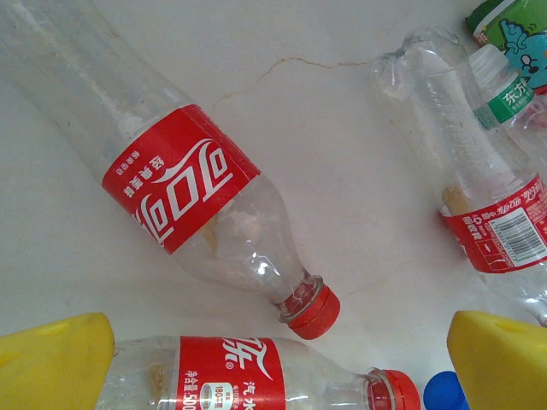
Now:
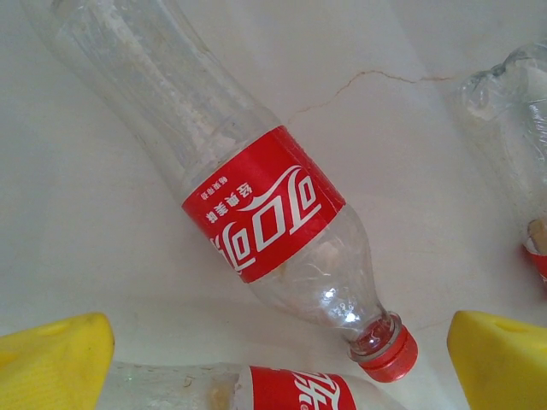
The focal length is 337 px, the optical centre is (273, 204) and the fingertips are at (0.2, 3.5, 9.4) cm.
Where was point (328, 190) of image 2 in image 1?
[241, 162]
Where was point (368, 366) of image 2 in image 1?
[295, 325]
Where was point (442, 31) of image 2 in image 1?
[354, 20]
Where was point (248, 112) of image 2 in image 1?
[158, 91]
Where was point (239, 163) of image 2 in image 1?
[150, 138]
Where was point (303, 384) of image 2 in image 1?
[231, 346]
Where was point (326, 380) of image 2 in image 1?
[255, 341]
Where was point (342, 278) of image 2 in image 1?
[261, 243]
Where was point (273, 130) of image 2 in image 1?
[184, 107]
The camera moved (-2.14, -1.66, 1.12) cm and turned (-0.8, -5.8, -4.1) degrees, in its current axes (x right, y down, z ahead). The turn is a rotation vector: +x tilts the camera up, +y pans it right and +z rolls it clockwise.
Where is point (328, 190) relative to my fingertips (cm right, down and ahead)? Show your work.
Same point in image 1: (241, 162)
Lens distortion: small
Corrected for the turn = (241, 162) rotated by (0.8, 5.8, 4.1) degrees = (278, 156)
Disparity in x = 278 − 328 = -50 px
Pixels from centre = 278 − 273 = 5 px
Depth = (focal length × move right − pixels from centre × move ahead) ÷ disparity = (337 × (-2.14) − 5 × 1.12) ÷ (-50) = (-721.18 − 5.6) ÷ (-50) = -726.78 ÷ (-50) = 14.5 cm
Right of the camera = (x − centre x) × depth ÷ focal length = (328 − 273) × 14.5 ÷ 337 = 2.4 cm
Down from the camera = (y − centre y) × depth ÷ focal length = (190 − 204) × 14.5 ÷ 337 = -0.6 cm
From the fingertips = (right, down, depth) − fingertips = (2.4, -0.6, 14.5) − (0.2, 3.5, 9.4) = (2.2, -4.1, 5.1) cm
If I closed now, would that point be between the fingertips? no
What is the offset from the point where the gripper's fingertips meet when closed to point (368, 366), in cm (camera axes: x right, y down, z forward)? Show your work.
Same point in image 1: (295, 325)
Lens distortion: small
Corrected for the turn = (295, 325) rotated by (0.8, 5.8, 4.1) degrees = (321, 323)
Disparity in x = 321 − 368 = -47 px
Pixels from centre = 321 − 273 = 48 px
Depth = (focal length × move right − pixels from centre × move ahead) ÷ disparity = (337 × (-2.14) − 48 × 1.12) ÷ (-47) = (-721.18 − 53.76) ÷ (-47) = -774.94 ÷ (-47) = 16.5 cm
Right of the camera = (x − centre x) × depth ÷ focal length = (368 − 273) × 16.5 ÷ 337 = 4.7 cm
Down from the camera = (y − centre y) × depth ÷ focal length = (366 − 204) × 16.5 ÷ 337 = 7.9 cm
From the fingertips = (right, down, depth) − fingertips = (4.7, 7.9, 16.5) − (0.2, 3.5, 9.4) = (4.5, 4.4, 7.1) cm
If I closed now, would that point be between the fingertips? no
